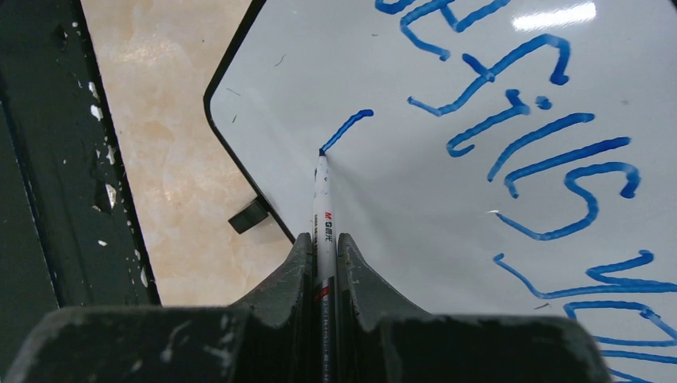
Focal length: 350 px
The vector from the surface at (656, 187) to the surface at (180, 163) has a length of 26.1 centimeters.
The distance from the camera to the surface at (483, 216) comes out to 14.7 centimeters.
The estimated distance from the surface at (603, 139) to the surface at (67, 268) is 32.5 centimeters.
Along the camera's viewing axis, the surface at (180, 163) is 25.2 centimeters out.
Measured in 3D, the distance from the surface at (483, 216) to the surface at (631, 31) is 7.8 centimeters.
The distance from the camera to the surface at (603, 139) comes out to 11.1 centimeters.
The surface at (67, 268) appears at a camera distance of 24.9 centimeters.
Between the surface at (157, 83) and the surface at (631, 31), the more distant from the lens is the surface at (157, 83).
